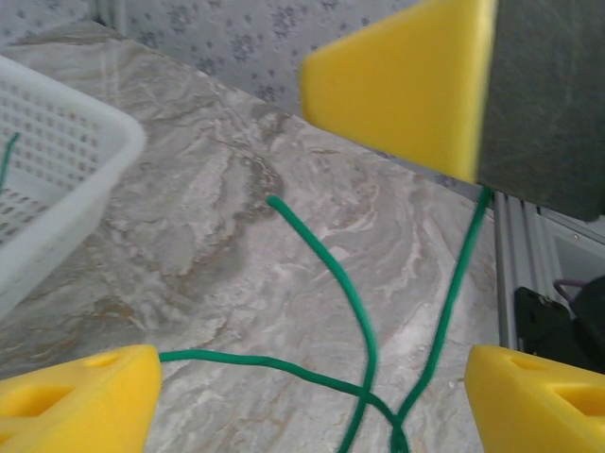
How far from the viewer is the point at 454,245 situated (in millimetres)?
484

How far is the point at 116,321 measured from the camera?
29.5 cm

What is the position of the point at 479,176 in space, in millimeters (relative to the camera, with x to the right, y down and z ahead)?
(34, -10, 73)

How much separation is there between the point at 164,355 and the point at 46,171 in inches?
7.92

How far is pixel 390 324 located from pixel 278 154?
0.26 m

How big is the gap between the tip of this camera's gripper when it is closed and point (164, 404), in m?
0.22

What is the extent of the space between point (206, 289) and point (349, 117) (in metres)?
0.29

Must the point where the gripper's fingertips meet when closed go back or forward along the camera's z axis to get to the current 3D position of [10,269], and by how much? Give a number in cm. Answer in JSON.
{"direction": "forward", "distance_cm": 10.3}

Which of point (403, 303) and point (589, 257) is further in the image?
point (589, 257)

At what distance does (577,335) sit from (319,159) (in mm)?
353

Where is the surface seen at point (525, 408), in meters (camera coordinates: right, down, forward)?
(0.041, 0.034, 0.070)

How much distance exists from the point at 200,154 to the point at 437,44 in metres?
0.42

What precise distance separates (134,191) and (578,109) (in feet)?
1.28

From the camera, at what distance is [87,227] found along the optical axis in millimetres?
309

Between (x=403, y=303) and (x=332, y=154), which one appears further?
(x=332, y=154)

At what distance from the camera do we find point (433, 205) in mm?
528

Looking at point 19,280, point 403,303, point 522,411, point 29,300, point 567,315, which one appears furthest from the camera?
point 567,315

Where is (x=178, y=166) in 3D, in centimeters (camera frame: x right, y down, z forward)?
(-14.9, -7.0, 42.7)

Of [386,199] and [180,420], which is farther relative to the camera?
[386,199]

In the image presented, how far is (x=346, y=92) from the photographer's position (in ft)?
0.26

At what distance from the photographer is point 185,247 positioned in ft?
1.18

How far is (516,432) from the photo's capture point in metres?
0.07

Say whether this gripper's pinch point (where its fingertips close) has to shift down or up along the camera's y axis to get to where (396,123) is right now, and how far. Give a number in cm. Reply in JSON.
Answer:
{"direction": "up", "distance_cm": 5.6}

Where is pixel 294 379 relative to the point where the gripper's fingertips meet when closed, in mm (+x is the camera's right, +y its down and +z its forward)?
(-12, 92, 214)

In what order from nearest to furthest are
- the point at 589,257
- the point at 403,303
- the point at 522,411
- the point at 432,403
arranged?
1. the point at 522,411
2. the point at 432,403
3. the point at 403,303
4. the point at 589,257

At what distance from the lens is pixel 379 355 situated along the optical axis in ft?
1.13

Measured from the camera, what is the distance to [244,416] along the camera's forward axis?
27.8 cm
